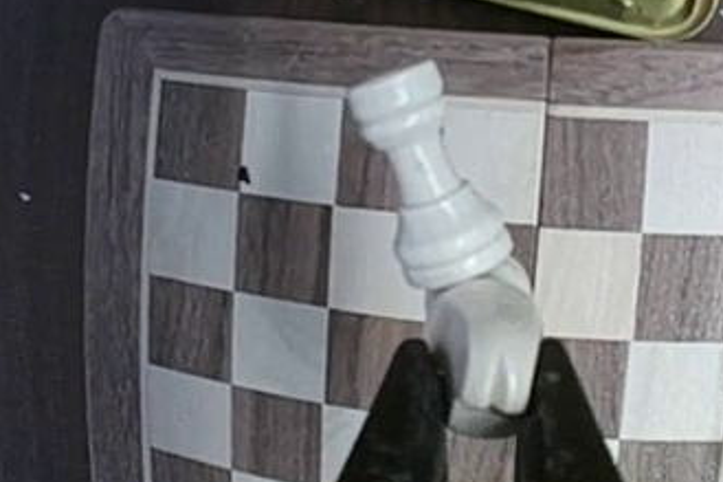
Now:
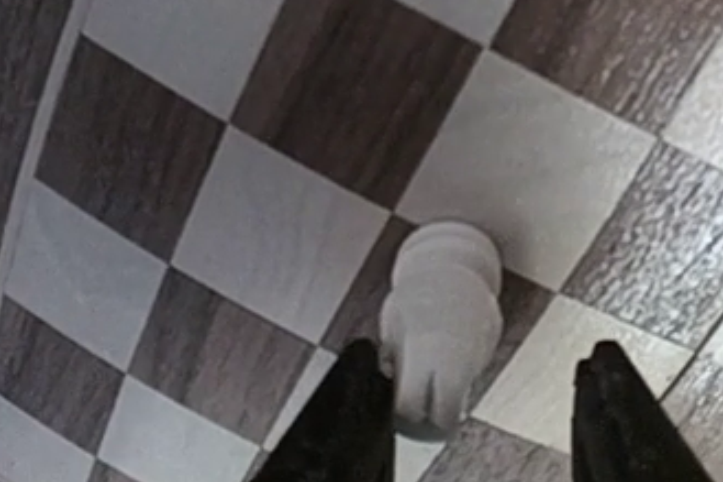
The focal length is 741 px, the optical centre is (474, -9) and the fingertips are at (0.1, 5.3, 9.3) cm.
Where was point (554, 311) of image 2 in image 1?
out of view
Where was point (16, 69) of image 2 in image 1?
[127, 472]
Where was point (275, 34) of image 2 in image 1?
[234, 424]
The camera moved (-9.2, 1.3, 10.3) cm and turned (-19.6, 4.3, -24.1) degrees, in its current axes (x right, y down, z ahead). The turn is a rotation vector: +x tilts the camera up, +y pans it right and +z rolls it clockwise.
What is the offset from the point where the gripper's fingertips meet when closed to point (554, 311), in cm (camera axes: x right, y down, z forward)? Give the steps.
Match in image 1: out of view, so can't triangulate
Depth by eye ≈ 11.4 cm
Right of the camera ≈ 1.3 cm
Down from the camera ≈ 5.3 cm
Offset = (right, down, depth) − fingertips = (1.3, 5.3, 11.4) − (0.1, 5.3, 9.3) = (1.2, 0.0, 2.1) cm
Is that point where the fingertips would close? no
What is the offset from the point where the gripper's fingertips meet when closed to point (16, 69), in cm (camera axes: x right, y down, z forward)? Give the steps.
Match in image 1: (127, 472)
Lens distortion: too large to triangulate
Depth by eye ≈ 11.2 cm
Right of the camera ≈ -8.0 cm
Down from the camera ≈ 1.4 cm
Offset = (right, down, depth) − fingertips = (-8.0, 1.4, 11.2) − (0.1, 5.3, 9.3) = (-8.1, -3.9, 1.9) cm
Is that point where the fingertips would close? no
